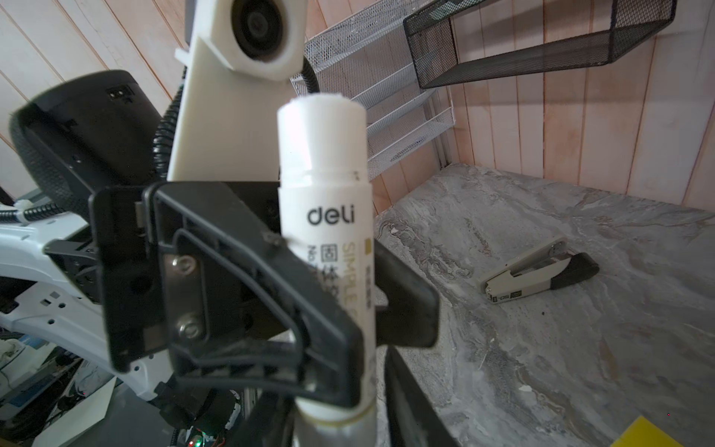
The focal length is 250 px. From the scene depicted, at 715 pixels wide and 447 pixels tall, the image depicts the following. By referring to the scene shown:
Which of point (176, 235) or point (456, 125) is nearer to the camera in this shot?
point (176, 235)

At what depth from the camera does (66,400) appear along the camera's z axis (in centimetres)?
63.7

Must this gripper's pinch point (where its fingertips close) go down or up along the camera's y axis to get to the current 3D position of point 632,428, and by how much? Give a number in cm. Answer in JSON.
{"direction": "down", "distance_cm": 13.8}

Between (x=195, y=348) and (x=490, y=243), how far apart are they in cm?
52.0

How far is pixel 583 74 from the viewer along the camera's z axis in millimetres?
423

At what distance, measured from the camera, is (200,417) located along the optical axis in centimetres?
36.4

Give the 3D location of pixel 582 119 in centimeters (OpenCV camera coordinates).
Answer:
(44.0, -17.0, 45.3)

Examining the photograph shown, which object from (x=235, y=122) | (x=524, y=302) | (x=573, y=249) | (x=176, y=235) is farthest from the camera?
(x=573, y=249)

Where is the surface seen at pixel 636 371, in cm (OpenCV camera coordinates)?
(32.0, 15.4, 27.0)

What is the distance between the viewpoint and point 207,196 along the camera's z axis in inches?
3.21

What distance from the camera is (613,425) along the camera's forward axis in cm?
24.9

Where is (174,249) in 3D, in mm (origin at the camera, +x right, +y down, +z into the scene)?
(-53, 9, 79)

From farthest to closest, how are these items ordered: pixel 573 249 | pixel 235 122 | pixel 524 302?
pixel 573 249
pixel 524 302
pixel 235 122

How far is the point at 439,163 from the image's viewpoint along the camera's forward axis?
2.726 ft

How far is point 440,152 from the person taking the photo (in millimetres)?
808

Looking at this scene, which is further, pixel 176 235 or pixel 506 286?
pixel 506 286

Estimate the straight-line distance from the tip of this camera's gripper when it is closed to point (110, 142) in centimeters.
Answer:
15.5

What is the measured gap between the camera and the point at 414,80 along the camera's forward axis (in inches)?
23.14

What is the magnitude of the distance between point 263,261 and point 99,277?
0.070 meters

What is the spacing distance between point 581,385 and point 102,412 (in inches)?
35.05

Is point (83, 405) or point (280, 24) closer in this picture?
point (280, 24)

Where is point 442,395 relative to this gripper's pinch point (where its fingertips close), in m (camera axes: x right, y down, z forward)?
(0.136, 0.166, 0.233)

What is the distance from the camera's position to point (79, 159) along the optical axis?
129mm

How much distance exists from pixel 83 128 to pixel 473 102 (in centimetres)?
73.2

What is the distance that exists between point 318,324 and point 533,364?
38.9 centimetres

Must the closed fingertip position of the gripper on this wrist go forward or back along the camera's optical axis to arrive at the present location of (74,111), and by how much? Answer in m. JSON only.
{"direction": "forward", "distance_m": 0.030}
